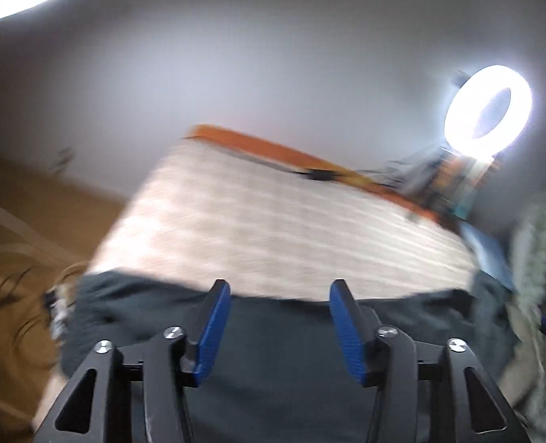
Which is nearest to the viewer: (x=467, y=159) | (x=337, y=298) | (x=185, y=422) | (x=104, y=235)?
(x=185, y=422)

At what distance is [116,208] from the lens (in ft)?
2.155

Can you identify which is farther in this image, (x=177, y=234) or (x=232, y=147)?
(x=232, y=147)

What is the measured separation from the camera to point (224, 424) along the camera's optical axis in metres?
0.148

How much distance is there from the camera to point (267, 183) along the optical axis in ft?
1.334

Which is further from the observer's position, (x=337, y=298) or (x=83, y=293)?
(x=83, y=293)

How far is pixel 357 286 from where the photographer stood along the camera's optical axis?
314mm

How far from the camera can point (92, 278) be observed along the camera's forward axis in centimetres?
19.7

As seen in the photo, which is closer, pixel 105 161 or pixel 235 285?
pixel 235 285

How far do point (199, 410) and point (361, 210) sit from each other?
414mm

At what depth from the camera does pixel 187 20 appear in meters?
0.343

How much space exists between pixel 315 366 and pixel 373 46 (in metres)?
0.532

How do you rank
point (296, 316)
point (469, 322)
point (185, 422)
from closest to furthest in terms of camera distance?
point (185, 422) < point (296, 316) < point (469, 322)

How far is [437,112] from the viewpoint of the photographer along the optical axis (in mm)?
425

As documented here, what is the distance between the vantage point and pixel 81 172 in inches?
24.04

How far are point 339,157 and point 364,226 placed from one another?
20.6cm

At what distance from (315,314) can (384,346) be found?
0.660 ft

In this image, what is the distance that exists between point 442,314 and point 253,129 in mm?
521

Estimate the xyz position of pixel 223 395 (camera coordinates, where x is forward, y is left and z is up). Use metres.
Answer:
(0.167, 0.044, -0.147)

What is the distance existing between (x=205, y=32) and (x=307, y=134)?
31.6cm

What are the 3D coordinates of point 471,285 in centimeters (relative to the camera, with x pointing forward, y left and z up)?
(43.9, -47.9, -15.6)

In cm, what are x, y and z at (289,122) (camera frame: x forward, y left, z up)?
(50.1, -3.3, 21.3)

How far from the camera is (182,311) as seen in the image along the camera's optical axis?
208 mm
